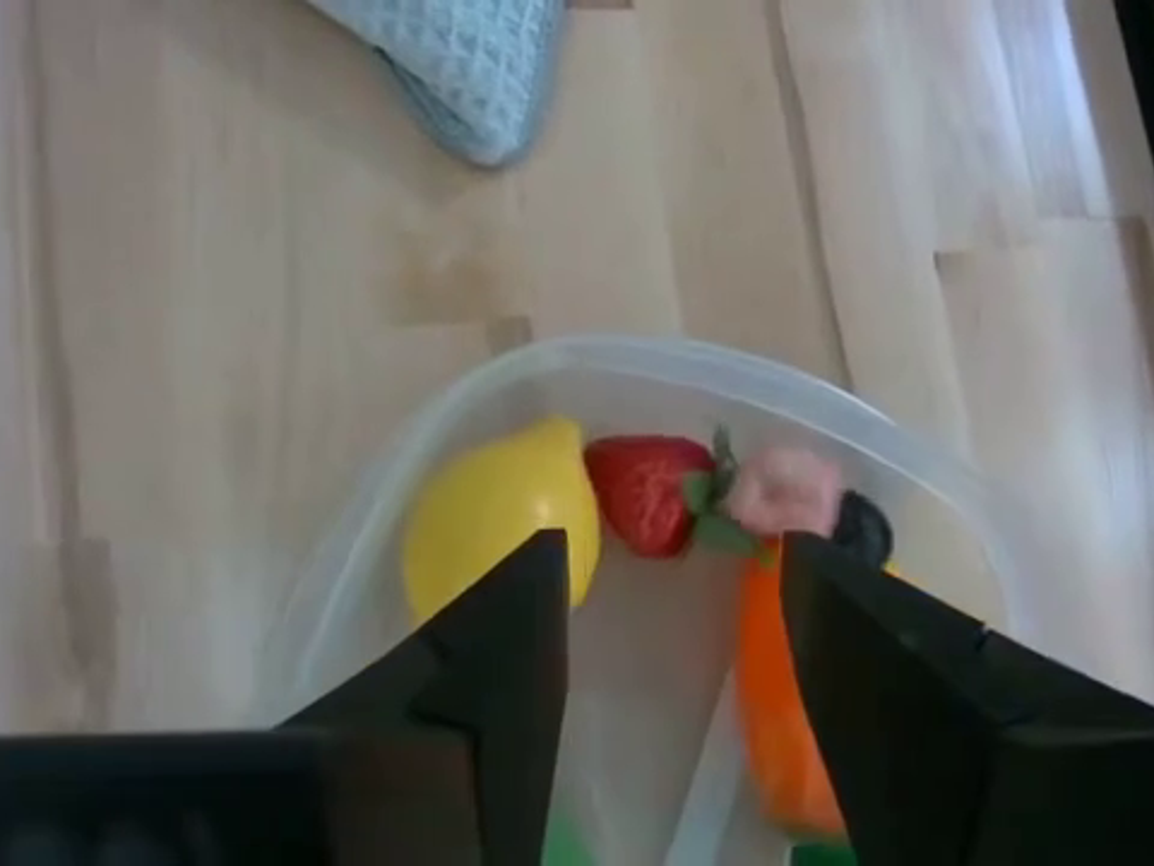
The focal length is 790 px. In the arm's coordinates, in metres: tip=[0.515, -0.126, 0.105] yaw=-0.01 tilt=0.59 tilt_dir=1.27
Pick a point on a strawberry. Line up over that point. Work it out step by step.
Strawberry: at (645, 489)
Going straight down, the gripper lands at: (584, 579)
Offset right in the picture ≈ 0.011 m
Offset up in the picture ≈ 0.021 m
Picture right, in the arm's axes = (cos(yaw), sin(yaw)) = (cos(-0.01), sin(-0.01)) = (1.000, -0.010)
Picture up, in the arm's axes = (-sin(yaw), cos(yaw)) = (0.010, 1.000)
Move = offset right × picture right + offset up × picture up = 0.011 × (1.000, -0.010) + 0.021 × (0.010, 1.000) = (0.011, 0.021) m
Target = tip + move = (0.515, -0.126) + (0.011, 0.021) = (0.526, -0.105) m
Distance to move = √(0.011² + 0.021²) = 0.024 m
Lined up to begin with (within 0.02 m)? 0.024 ≥ 0.02, so no
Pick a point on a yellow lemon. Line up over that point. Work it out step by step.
Yellow lemon: at (486, 520)
Going straight down, the gripper lands at: (584, 579)
Offset right in the picture ≈ -0.027 m
Offset up in the picture ≈ 0.012 m
Picture right, in the arm's axes = (cos(yaw), sin(yaw)) = (cos(-0.01), sin(-0.01)) = (1.000, -0.010)
Picture up, in the arm's axes = (-sin(yaw), cos(yaw)) = (0.010, 1.000)
Move = offset right × picture right + offset up × picture up = -0.027 × (1.000, -0.010) + 0.012 × (0.010, 1.000) = (-0.027, 0.012) m
Target = tip + move = (0.515, -0.126) + (-0.027, 0.012) = (0.488, -0.114) m
Distance to move = √((-0.027)² + 0.012²) = 0.030 m
Lined up to begin with (within 0.02 m)? 0.030 ≥ 0.02, so no
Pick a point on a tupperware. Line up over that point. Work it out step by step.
Tupperware: at (575, 357)
Going straight down, the gripper lands at: (584, 579)
Offset right in the picture ≈ -0.005 m
Offset up in the picture ≈ 0.060 m
Picture right, in the arm's axes = (cos(yaw), sin(yaw)) = (cos(-0.01), sin(-0.01)) = (1.000, -0.010)
Picture up, in the arm's axes = (-sin(yaw), cos(yaw)) = (0.010, 1.000)
Move = offset right × picture right + offset up × picture up = -0.005 × (1.000, -0.010) + 0.060 × (0.010, 1.000) = (-0.004, 0.060) m
Target = tip + move = (0.515, -0.126) + (-0.004, 0.060) = (0.511, -0.066) m
Distance to move = √((-0.004)² + 0.060²) = 0.060 m
Lined up to begin with (within 0.02 m)? 0.060 ≥ 0.02, so no
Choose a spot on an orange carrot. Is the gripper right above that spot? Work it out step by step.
Orange carrot: at (770, 698)
Going straight down, the gripper lands at: (584, 579)
Offset right in the picture ≈ 0.040 m
Offset up in the picture ≈ -0.028 m
Picture right, in the arm's axes = (cos(yaw), sin(yaw)) = (cos(-0.01), sin(-0.01)) = (1.000, -0.010)
Picture up, in the arm's axes = (-sin(yaw), cos(yaw)) = (0.010, 1.000)
Move = offset right × picture right + offset up × picture up = 0.040 × (1.000, -0.010) + (-0.028) × (0.010, 1.000) = (0.040, -0.028) m
Target = tip + move = (0.515, -0.126) + (0.040, -0.028) = (0.555, -0.154) m
Distance to move = √(0.040² + (-0.028)²) = 0.049 m
Lined up (within 0.02 m)? 0.049 ≥ 0.02, so no
